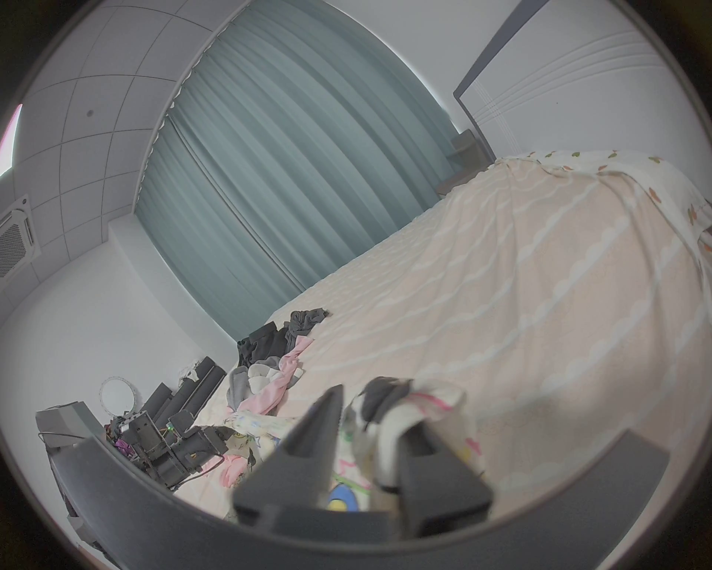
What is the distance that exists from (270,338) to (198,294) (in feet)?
7.569

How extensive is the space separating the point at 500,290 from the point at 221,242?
212.8cm

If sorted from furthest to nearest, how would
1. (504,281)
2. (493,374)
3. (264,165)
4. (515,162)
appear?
(264,165) > (515,162) > (504,281) > (493,374)

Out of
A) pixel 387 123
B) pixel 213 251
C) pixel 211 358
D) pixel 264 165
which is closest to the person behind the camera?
pixel 387 123

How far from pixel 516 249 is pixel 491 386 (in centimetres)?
18.6

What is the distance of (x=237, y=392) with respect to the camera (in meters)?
0.420

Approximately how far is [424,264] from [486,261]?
0.193 metres

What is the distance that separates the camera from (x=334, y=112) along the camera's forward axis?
1.001 m

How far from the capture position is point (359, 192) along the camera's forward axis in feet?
4.115

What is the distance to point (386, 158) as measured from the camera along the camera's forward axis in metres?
1.116

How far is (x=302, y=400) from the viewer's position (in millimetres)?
383

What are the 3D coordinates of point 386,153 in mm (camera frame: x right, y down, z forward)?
(207, -885, 1129)

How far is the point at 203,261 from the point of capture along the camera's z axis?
1.818 meters

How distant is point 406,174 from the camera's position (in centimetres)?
118.8

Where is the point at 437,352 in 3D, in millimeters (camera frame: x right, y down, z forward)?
(121, 99, 260)

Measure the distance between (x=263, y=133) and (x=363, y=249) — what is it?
3.919 feet

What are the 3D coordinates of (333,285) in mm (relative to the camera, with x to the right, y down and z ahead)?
(-114, 1, 1008)

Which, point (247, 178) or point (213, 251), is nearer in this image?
point (247, 178)

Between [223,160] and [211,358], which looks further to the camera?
[211,358]

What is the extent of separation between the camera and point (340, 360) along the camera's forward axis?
0.423 metres

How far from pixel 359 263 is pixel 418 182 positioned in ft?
2.475

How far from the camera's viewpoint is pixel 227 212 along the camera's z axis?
1471 mm
